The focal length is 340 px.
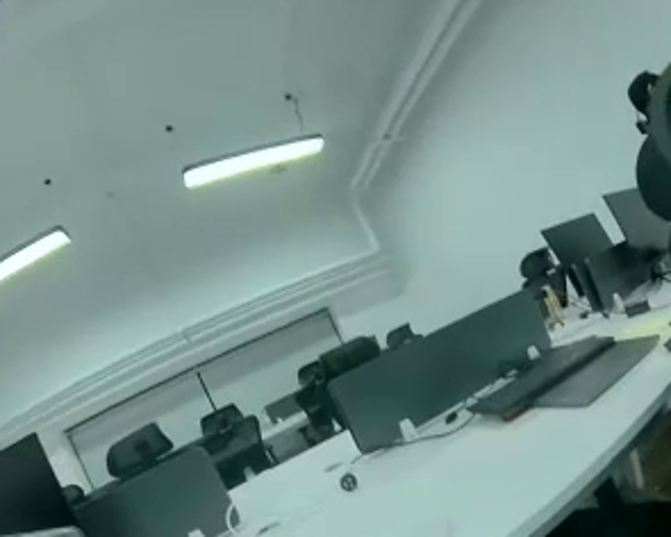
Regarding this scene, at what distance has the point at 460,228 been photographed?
3223mm

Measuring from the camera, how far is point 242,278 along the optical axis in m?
3.666

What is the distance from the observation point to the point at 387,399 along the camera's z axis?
89.4 cm

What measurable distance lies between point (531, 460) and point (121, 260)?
13.113 feet

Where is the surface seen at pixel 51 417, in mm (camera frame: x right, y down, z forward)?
(-2972, 1297, 2735)

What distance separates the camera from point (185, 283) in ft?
11.540

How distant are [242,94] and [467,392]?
2886mm

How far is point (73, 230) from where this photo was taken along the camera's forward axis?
9.818 ft

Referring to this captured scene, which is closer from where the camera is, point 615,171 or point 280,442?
point 615,171

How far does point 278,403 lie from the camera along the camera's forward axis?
3487 millimetres

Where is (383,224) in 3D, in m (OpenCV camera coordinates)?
(0.571, -0.544, 4.335)

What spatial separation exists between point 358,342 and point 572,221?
1.283 m

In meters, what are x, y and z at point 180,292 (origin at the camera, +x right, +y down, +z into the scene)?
(-1.597, 0.184, 3.474)

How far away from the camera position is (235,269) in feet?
12.078

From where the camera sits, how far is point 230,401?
368.1cm

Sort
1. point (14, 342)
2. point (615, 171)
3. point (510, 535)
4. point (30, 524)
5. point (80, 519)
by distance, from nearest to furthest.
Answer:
point (510, 535) → point (30, 524) → point (80, 519) → point (615, 171) → point (14, 342)

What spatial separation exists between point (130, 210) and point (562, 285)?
3.706m

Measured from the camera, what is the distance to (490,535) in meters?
0.309

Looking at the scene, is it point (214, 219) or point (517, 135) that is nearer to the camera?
point (517, 135)

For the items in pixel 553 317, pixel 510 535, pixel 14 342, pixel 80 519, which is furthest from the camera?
pixel 14 342

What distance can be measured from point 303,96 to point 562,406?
3.225 metres

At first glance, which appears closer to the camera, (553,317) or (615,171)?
(553,317)

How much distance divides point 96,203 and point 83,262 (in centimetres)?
83.7
